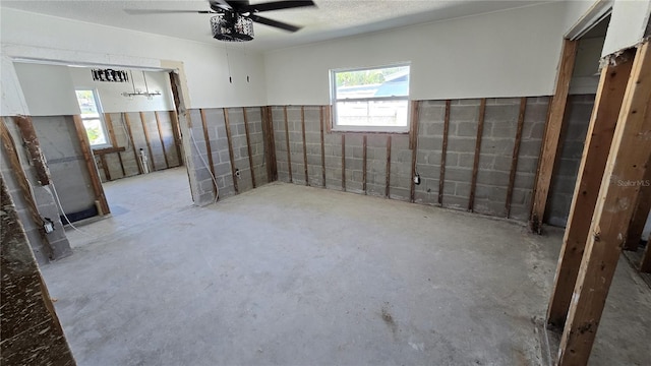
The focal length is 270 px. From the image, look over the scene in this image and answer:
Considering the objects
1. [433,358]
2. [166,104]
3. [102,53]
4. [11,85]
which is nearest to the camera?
[433,358]

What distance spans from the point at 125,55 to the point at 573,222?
4744 mm

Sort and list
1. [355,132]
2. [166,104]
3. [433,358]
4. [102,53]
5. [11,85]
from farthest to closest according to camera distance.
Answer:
[166,104] → [355,132] → [102,53] → [11,85] → [433,358]

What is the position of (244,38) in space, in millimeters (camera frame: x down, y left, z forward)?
(-1348, 752, 2547)

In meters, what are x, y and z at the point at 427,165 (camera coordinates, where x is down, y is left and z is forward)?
(-0.27, -1.53, 4.10)

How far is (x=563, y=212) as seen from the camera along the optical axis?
3.39m

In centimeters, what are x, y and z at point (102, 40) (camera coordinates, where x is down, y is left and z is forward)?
(-168, 262, 322)

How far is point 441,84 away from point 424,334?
311cm

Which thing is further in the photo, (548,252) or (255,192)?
(255,192)

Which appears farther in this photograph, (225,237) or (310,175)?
(310,175)

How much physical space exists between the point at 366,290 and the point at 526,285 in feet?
4.57

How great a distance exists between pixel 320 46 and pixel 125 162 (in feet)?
19.0

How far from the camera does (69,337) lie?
2.01 m

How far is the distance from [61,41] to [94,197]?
2.31 meters

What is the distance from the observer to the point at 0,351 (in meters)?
0.60

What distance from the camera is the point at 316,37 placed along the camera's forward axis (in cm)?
414

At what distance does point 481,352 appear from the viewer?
1.79 meters

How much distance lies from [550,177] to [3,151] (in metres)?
5.66

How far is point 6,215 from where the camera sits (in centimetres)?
60

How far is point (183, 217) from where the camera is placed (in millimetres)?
4152

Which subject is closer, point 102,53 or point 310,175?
point 102,53

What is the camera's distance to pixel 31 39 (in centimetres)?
274

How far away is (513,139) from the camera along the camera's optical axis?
11.3 feet
